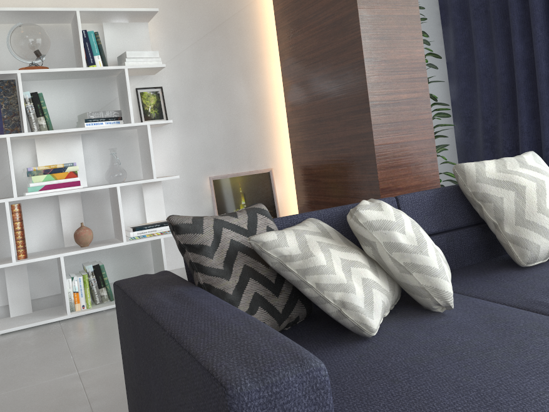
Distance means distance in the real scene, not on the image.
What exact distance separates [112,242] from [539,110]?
3169 mm

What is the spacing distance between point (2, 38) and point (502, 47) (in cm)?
354

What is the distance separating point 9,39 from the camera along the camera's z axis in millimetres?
3358

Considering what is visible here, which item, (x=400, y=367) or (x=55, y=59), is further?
(x=55, y=59)

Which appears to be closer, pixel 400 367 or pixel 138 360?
pixel 400 367

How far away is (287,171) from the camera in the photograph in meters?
4.22

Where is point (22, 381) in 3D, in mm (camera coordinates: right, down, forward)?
(-1052, 729, 2416)

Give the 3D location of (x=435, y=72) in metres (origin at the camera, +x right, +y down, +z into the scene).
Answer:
(1.39, -1.15, 4.67)

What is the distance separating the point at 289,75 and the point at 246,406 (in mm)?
3320

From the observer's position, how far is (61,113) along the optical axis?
351 centimetres

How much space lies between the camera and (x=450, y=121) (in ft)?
15.6

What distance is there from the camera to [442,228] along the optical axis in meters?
2.11

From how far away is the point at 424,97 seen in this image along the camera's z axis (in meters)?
3.30

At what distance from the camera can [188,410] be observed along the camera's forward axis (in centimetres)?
107

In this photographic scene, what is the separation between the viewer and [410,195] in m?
2.08

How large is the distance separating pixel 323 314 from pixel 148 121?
237cm

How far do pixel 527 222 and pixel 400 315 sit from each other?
696 millimetres

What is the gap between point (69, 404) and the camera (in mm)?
2124

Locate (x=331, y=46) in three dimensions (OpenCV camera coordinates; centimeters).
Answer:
(36, -100, 338)

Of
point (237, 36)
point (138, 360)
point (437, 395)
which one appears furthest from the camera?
point (237, 36)

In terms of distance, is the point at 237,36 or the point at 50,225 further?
the point at 237,36

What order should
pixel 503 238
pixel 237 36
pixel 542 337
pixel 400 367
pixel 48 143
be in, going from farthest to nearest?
pixel 237 36 → pixel 48 143 → pixel 503 238 → pixel 542 337 → pixel 400 367

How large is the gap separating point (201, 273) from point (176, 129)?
2499 millimetres
